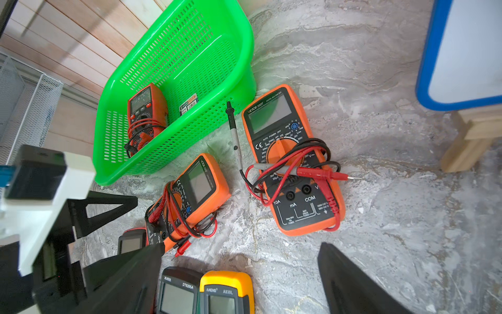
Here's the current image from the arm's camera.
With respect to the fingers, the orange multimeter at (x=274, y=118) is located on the right.
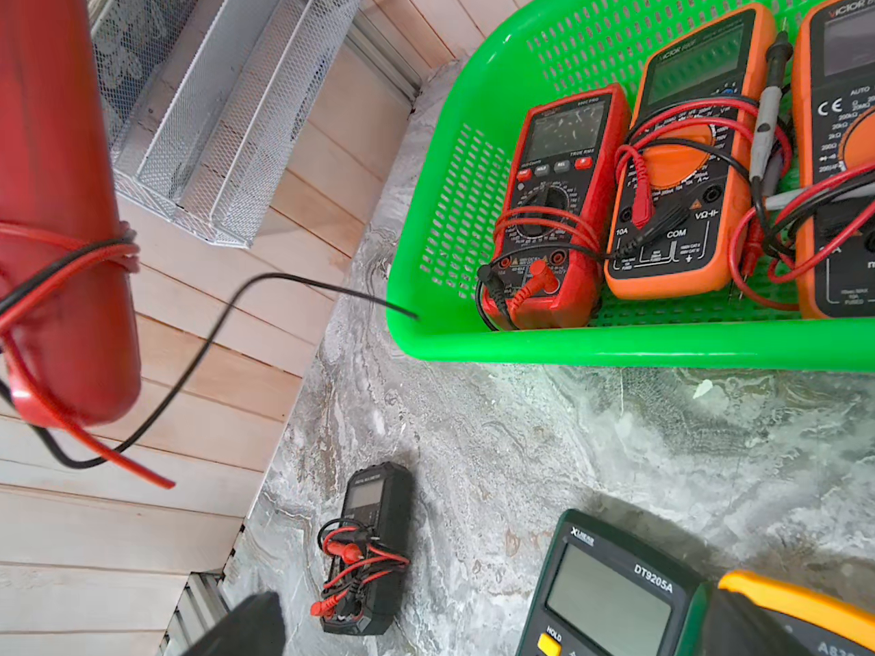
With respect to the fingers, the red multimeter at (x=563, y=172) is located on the right.
